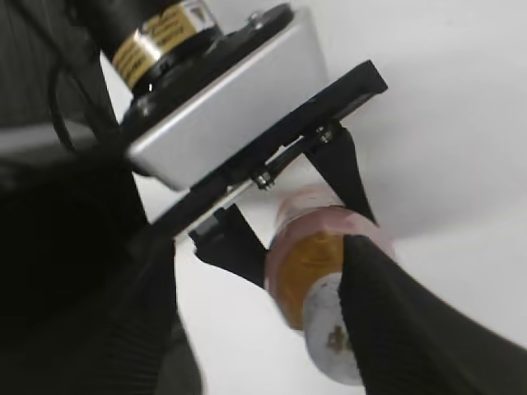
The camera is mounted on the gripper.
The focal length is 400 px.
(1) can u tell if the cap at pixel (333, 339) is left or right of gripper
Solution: Measured against the claw, the cap at pixel (333, 339) lies right.
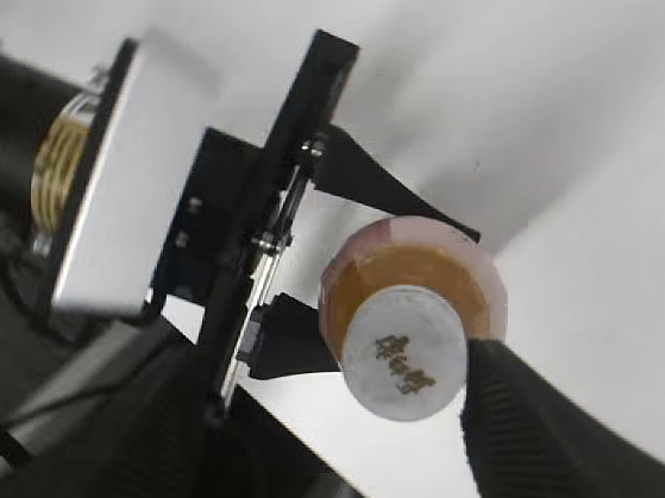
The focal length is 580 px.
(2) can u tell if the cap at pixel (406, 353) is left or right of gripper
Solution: Measured against the claw, the cap at pixel (406, 353) lies right.
